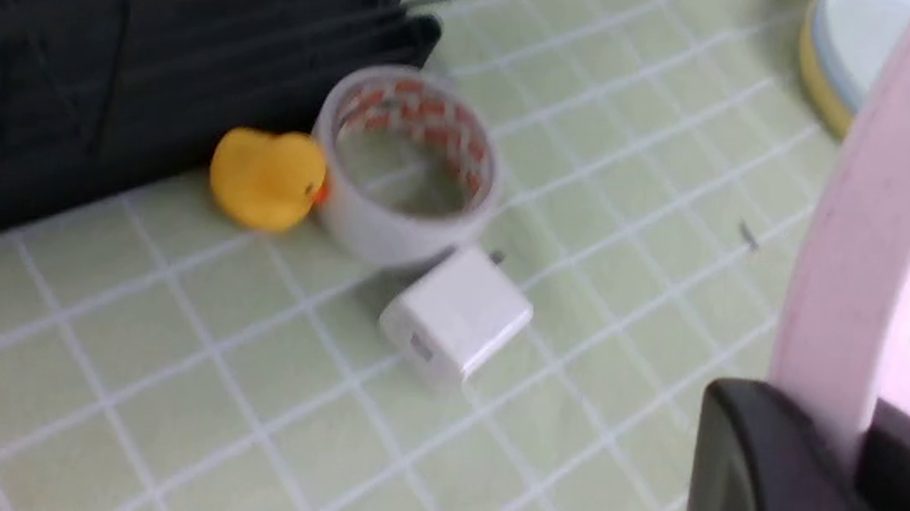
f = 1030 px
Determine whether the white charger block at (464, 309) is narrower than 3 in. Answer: Yes
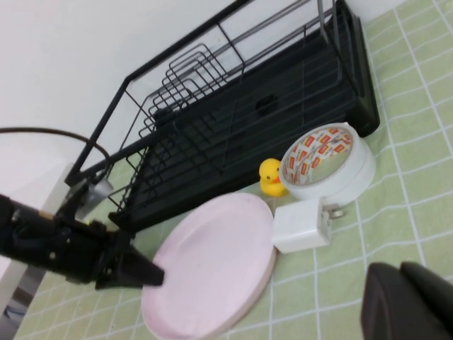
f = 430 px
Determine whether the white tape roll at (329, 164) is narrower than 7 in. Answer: Yes
